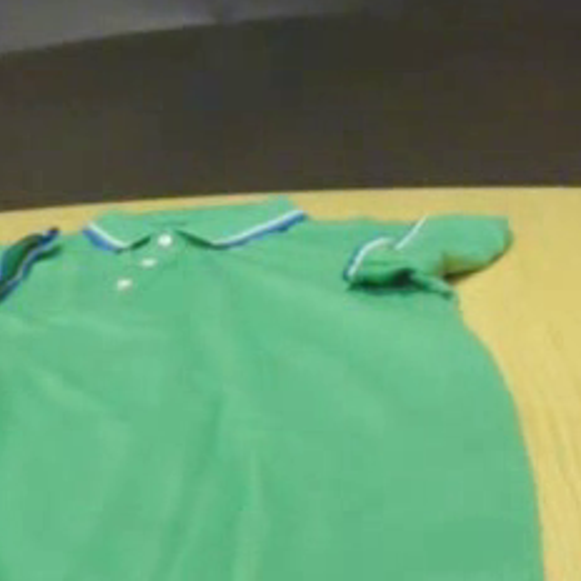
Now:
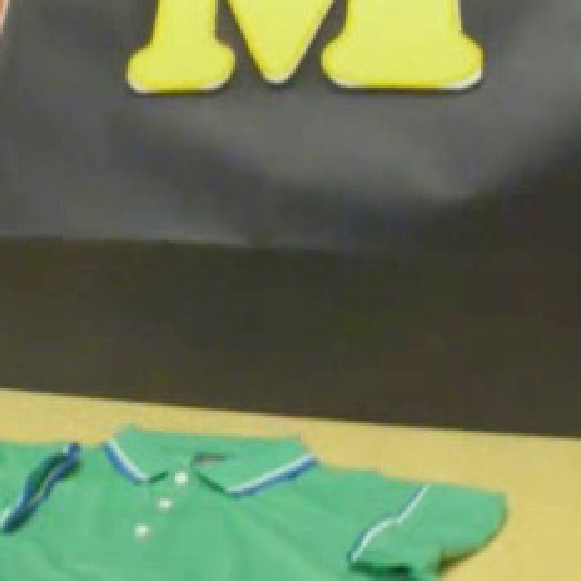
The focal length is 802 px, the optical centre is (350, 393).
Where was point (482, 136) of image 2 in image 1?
out of view
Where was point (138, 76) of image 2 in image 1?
out of view
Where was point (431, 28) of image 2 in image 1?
out of view
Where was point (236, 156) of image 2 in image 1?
out of view
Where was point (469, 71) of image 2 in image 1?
out of view
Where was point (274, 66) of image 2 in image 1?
out of view
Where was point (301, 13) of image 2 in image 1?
out of view
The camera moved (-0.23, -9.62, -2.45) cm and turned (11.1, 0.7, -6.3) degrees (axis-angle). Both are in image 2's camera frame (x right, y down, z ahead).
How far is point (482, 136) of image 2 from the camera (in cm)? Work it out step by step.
Match in image 1: out of view, so can't triangulate
Depth: about 67.4 cm
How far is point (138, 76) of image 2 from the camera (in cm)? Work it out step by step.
Match in image 1: out of view, so can't triangulate
Depth: about 72.0 cm
